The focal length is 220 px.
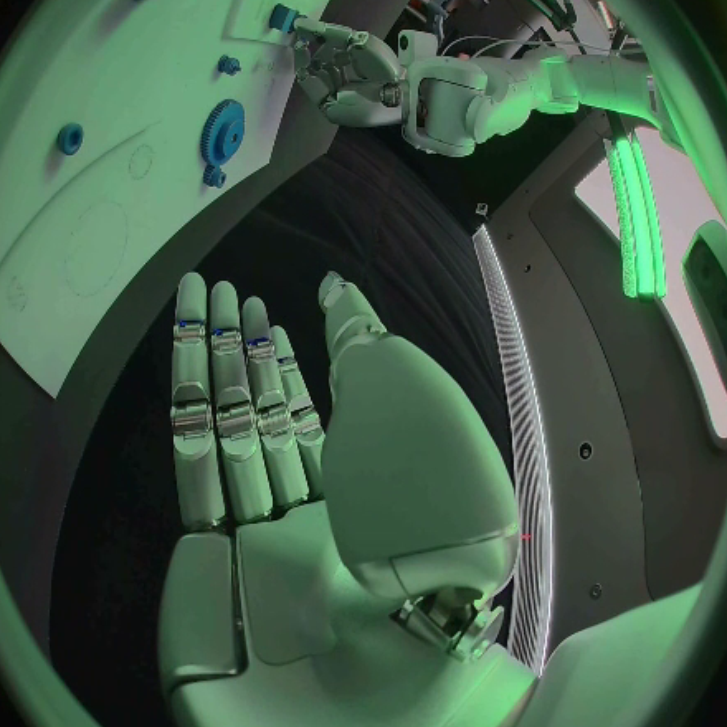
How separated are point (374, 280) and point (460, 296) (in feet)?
2.661

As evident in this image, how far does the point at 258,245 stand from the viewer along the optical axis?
666 mm

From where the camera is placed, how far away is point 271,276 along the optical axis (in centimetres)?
66.3

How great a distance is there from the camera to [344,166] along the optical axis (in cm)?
119.8

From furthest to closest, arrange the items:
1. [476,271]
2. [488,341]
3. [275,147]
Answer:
[476,271] > [488,341] > [275,147]

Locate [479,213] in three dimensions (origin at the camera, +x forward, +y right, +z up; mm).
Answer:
(2354, 1478, 1499)

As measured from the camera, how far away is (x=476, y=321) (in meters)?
1.501

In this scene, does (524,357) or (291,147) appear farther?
(524,357)

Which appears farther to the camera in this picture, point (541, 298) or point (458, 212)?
point (458, 212)

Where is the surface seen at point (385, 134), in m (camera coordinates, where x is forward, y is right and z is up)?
(1.914, 0.271, 1.973)

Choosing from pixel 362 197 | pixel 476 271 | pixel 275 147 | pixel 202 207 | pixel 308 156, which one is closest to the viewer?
pixel 202 207

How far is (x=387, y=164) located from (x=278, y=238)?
4.882 ft

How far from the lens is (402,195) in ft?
5.019

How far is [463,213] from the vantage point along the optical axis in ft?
7.793

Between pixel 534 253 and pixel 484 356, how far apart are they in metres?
1.048

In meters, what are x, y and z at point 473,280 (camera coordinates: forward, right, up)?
(1.771, 0.965, 0.584)

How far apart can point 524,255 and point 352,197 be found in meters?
1.661

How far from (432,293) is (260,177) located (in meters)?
1.085

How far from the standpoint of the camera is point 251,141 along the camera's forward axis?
0.218 meters

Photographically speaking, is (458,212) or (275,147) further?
(458,212)

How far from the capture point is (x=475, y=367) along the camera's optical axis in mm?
1269

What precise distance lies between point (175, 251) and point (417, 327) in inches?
38.07

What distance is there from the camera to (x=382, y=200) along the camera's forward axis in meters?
1.297
